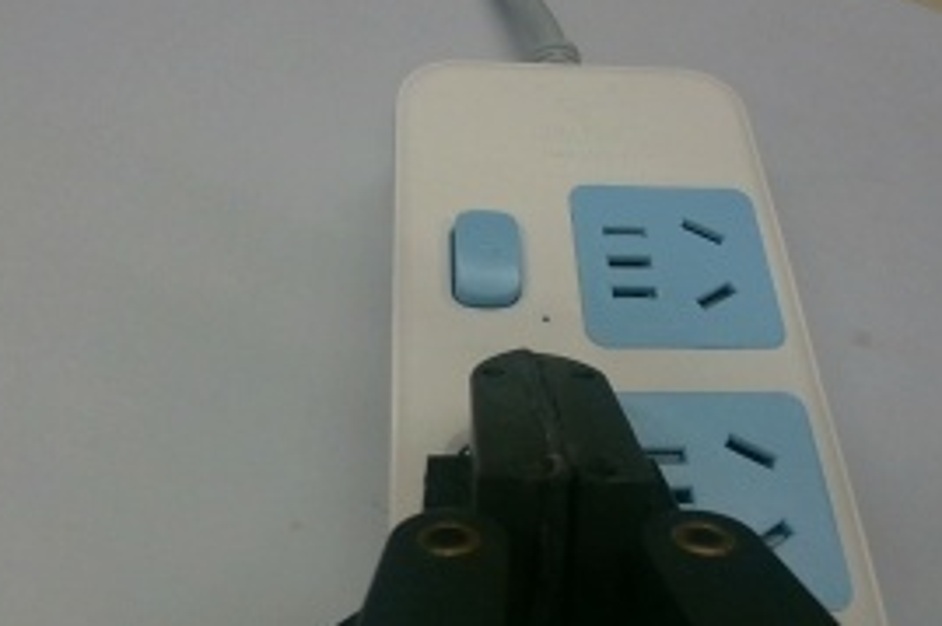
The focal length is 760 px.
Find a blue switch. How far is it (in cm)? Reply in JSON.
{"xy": [485, 260], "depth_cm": 12.7}
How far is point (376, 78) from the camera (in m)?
0.19
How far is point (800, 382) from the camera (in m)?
0.12
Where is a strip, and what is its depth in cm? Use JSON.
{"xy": [600, 152], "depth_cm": 14.4}
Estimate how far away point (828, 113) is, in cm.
19.7
